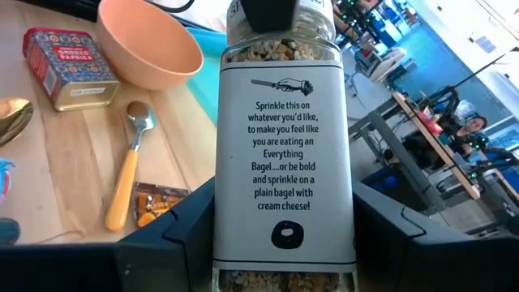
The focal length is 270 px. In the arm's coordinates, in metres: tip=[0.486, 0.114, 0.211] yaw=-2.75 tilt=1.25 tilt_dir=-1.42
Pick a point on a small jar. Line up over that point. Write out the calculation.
Small jar: pixel (302, 47)
Going straight down, the gripper lands at: (284, 189)
Gap right in the image ≈ -0.026 m (as if seen from straight overhead; perspective puts the point's pixel right of the landing spot)
Gap up in the image ≈ 0.021 m
Image right, in the arm's axes = (cos(yaw), sin(yaw)) = (cos(-2.75), sin(-2.75)) = (-0.924, -0.382)
Image up, in the arm's axes = (-sin(yaw), cos(yaw)) = (0.382, -0.924)
Move = gap right * image right + gap up * image up = -0.026 * (-0.924, -0.382) + 0.021 * (0.382, -0.924) = (0.032, -0.009) m
Goal = tip + move = (0.486, 0.114) + (0.032, -0.009) = (0.518, 0.105) m
Length of the move = sqrt(0.032^2 + (-0.009)^2) = 0.033 m
Already lined up (within 0.02 m)? 0.033 >= 0.02, so no
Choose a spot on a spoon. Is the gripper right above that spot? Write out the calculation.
Spoon: pixel (139, 112)
Going straight down, the gripper lands at: (284, 189)
Gap right in the image ≈ -0.067 m
Gap up in the image ≈ 0.225 m
Image right, in the arm's axes = (cos(yaw), sin(yaw)) = (cos(-2.75), sin(-2.75)) = (-0.924, -0.382)
Image up, in the arm's axes = (-sin(yaw), cos(yaw)) = (0.382, -0.924)
Move = gap right * image right + gap up * image up = -0.067 * (-0.924, -0.382) + 0.225 * (0.382, -0.924) = (0.148, -0.182) m
Goal = tip + move = (0.486, 0.114) + (0.148, -0.182) = (0.634, -0.068) m
Length of the move = sqrt(0.148^2 + (-0.182)^2) = 0.235 m
Lined up (within 0.02 m)? 0.235 >= 0.02, so no
